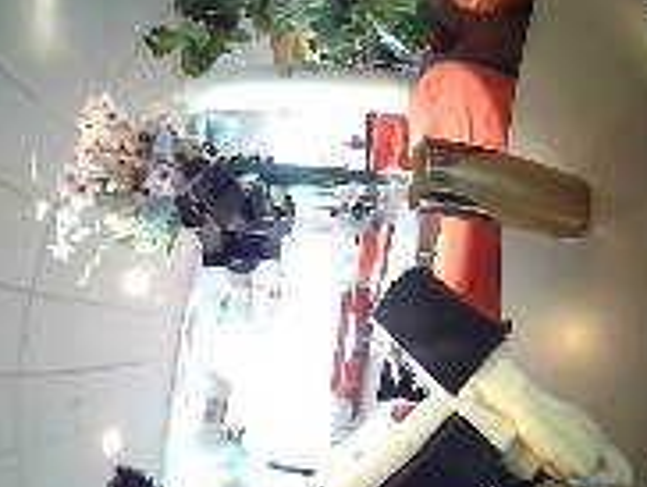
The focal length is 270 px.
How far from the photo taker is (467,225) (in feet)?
3.165

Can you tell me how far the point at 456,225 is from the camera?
1.013m

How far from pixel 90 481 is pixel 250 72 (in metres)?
4.620

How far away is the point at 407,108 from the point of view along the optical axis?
2794 millimetres

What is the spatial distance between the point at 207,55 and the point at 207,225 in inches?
54.42

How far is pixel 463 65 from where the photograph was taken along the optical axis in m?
1.405

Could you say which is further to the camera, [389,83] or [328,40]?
[389,83]

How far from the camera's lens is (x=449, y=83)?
162.4 cm

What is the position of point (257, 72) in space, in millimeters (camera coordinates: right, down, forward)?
(-651, -1939, 2684)

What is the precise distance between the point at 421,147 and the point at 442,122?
176.9 cm

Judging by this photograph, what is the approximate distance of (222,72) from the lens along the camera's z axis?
269.0 centimetres

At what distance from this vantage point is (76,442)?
4.081 ft

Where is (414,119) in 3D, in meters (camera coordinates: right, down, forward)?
(0.910, -1.204, 2.499)

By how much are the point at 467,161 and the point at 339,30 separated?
755 millimetres

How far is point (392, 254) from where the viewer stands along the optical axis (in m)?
2.746

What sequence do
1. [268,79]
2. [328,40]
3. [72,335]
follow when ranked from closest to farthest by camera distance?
[328,40]
[72,335]
[268,79]

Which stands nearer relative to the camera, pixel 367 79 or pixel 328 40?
pixel 328 40

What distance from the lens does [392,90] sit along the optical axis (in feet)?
8.923

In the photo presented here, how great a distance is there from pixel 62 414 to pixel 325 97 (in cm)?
396.5

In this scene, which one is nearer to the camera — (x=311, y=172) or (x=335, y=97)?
(x=311, y=172)

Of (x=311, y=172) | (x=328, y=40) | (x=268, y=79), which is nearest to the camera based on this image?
(x=311, y=172)

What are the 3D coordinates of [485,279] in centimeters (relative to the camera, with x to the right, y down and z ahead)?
(61.3, 11.9, 94.8)

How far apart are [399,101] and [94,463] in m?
4.880
